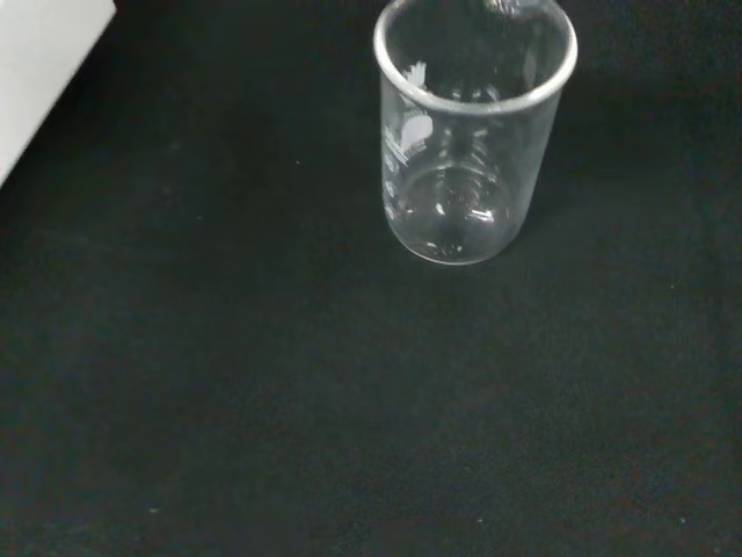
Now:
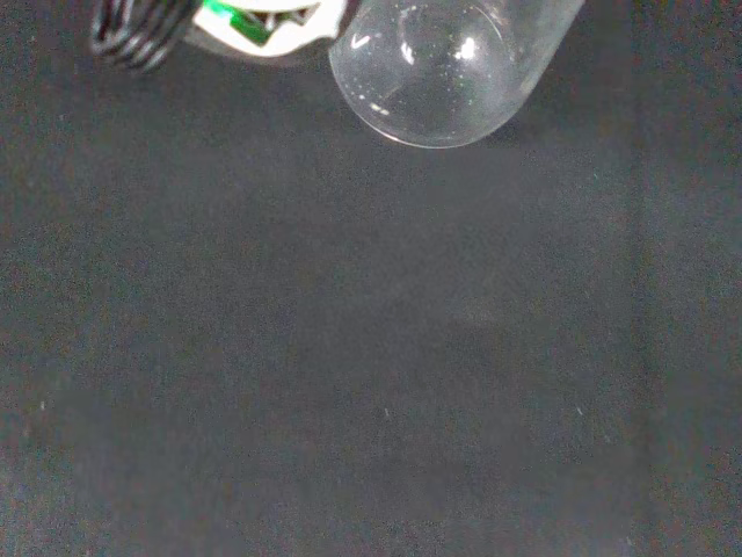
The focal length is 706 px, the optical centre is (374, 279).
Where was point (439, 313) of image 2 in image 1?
[529, 413]
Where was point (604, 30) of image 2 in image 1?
[666, 156]
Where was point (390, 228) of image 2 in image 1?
[476, 334]
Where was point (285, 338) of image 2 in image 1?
[381, 437]
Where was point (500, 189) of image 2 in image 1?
[579, 297]
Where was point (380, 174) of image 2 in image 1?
[465, 287]
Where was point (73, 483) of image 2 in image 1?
out of view
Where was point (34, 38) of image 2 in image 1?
[168, 190]
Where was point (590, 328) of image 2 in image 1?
[683, 427]
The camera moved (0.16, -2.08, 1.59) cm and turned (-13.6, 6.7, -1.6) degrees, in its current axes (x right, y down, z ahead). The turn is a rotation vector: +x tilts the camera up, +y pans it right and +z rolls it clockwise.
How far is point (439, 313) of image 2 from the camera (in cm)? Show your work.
Match in image 1: (529, 413)
Lens distortion: small
Corrected for the turn = (529, 413) rotated by (13.6, -6.7, 1.6) degrees = (441, 246)
Disparity in y = 246 - 313 = -67 px
Pixels from centre = 246 - 279 = -33 px
Depth = (focal length * move down - pixels from centre * move ahead) / disparity = (706 * (-2.08) - (-33) * 1.59) / (-67) = (-1468.48 - (-52.47)) / (-67) = -1416.01 / (-67) = 21.1 cm
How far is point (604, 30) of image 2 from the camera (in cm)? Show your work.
Match in image 1: (666, 156)
Lens distortion: small
Corrected for the turn = (666, 156) rotated by (13.6, -6.7, 1.6) degrees = (596, -11)
Disparity in y = -11 - 30 = -41 px
Pixels from centre = -11 - 279 = -290 px
Depth = (focal length * move down - pixels from centre * move ahead) / disparity = (706 * (-2.08) - (-290) * 1.59) / (-41) = (-1468.48 - (-461.1)) / (-41) = -1007.38 / (-41) = 24.6 cm
